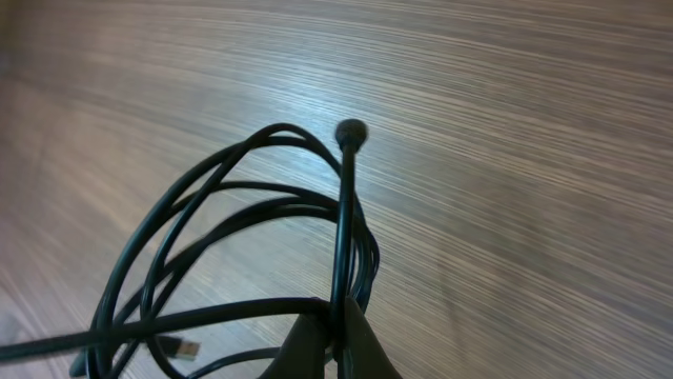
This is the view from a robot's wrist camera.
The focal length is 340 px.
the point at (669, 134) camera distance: 19.1 cm
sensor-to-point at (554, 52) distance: 22.0 cm
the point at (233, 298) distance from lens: 32.3 cm
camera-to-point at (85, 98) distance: 47.8 cm
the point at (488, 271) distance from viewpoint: 22.7 cm
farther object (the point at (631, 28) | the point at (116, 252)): the point at (116, 252)
